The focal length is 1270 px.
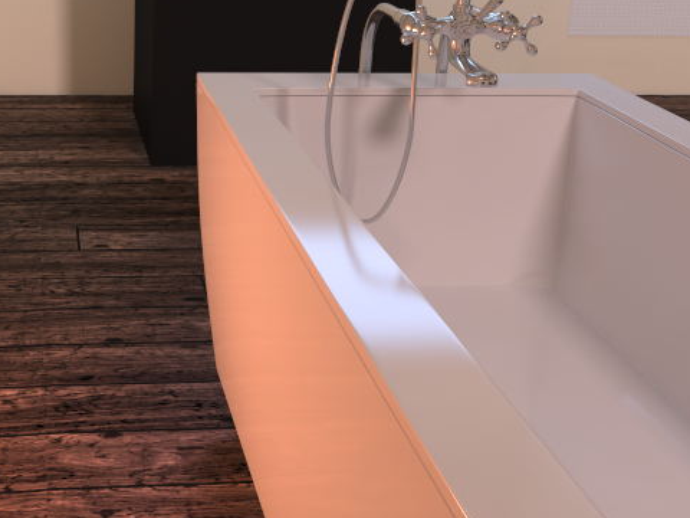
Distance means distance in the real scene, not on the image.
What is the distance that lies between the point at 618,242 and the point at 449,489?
4.50 ft

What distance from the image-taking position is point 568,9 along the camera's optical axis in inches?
217

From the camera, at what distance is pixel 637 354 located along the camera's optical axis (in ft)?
7.09

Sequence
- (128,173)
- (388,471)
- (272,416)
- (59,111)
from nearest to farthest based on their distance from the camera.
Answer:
(388,471), (272,416), (128,173), (59,111)

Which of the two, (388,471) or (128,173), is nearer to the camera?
(388,471)

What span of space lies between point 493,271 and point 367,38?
51 centimetres

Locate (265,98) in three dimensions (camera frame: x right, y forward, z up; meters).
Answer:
(-0.15, 2.33, 0.29)

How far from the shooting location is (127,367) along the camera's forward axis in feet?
8.85

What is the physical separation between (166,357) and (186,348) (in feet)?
0.22

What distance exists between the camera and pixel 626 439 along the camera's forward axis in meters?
1.90

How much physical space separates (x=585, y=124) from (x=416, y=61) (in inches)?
16.6

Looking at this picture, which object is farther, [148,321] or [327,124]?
[148,321]

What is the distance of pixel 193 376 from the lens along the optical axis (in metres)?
2.68

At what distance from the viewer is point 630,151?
7.40 feet

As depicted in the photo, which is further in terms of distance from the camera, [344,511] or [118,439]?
[118,439]

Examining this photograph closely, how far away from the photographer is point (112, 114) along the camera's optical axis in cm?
487

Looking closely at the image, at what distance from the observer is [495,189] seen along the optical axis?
97.0 inches

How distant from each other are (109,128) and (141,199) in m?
0.90

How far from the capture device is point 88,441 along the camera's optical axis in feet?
7.82

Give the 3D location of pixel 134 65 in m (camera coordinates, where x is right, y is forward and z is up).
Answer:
(-0.81, 4.83, 0.74)

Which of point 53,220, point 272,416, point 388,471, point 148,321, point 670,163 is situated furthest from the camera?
point 53,220

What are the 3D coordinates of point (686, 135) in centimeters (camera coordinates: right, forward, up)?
(55, 214, 20)

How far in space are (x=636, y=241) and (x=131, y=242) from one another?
164 cm
